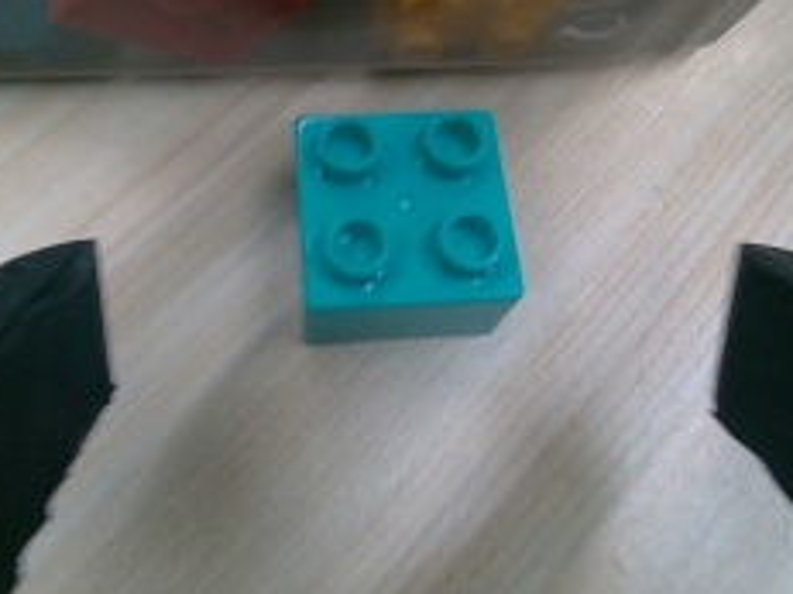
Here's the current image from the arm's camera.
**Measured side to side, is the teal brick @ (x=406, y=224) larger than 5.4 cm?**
no

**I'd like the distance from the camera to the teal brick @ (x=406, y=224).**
4.4 in

